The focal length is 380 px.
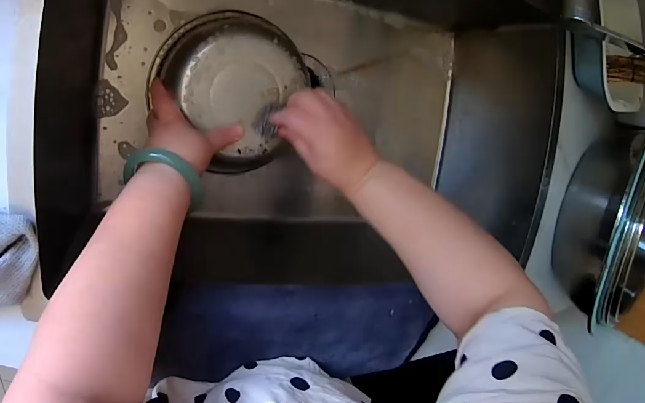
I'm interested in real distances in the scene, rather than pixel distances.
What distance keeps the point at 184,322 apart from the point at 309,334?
4.56 inches

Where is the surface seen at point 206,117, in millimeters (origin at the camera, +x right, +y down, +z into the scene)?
(-118, -86, 369)

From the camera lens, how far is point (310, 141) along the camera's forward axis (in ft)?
1.179

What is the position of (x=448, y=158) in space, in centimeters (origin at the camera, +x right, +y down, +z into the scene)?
(20.8, -6.5, 59.1)

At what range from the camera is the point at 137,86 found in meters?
0.409

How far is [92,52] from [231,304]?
32.5 cm

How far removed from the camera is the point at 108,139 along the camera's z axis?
1.354 ft

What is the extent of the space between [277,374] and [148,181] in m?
0.191

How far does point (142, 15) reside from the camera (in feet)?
1.258

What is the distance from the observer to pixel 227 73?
364mm

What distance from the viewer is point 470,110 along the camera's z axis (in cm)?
55.5

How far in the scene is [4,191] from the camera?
0.673 feet

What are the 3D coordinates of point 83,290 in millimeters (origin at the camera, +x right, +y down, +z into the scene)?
(-139, 58, 191)

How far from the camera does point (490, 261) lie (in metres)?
0.291

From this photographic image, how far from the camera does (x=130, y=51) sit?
39.2 cm
